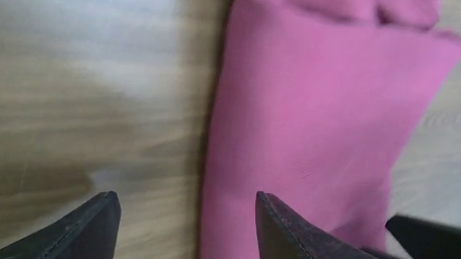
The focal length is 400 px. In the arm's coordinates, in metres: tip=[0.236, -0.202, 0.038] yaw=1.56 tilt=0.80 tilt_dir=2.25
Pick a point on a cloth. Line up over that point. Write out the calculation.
Cloth: at (337, 60)
Going straight down, the gripper lands at: (145, 173)
Gap right in the picture ~ 0.079 m
Gap up in the picture ~ 0.045 m
Picture right, in the arm's axes = (cos(yaw), sin(yaw)) = (cos(1.56), sin(1.56)) = (0.011, 1.000)
Picture up, in the arm's axes = (-sin(yaw), cos(yaw)) = (-1.000, 0.011)
Move = gap right * picture right + gap up * picture up = 0.079 * (0.011, 1.000) + 0.045 * (-1.000, 0.011) = (-0.044, 0.079) m
New position = tip + move = (0.236, -0.202) + (-0.044, 0.079) = (0.192, -0.123) m
Distance to move = sqrt((-0.044)**2 + 0.079**2) = 0.090 m
Already lined up (within 0.02 m)? 0.090 >= 0.02, so no
